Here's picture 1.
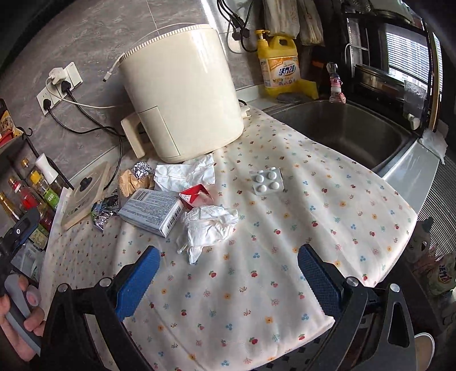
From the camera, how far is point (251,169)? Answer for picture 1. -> 28.5 centimetres
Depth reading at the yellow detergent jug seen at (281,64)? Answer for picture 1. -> 41.9 centimetres
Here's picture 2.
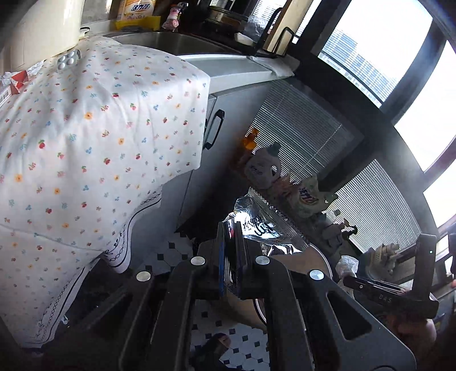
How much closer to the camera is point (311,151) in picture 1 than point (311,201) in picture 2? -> 48.0 centimetres
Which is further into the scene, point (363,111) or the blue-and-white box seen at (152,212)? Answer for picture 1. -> point (363,111)
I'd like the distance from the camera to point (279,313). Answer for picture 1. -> 13.5 centimetres
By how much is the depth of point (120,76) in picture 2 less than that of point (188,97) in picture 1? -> 10.1 centimetres
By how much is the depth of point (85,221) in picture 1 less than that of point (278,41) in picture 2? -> 7.6 centimetres
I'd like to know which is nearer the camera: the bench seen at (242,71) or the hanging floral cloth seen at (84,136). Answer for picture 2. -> the hanging floral cloth
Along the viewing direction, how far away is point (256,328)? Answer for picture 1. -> 13.0 centimetres
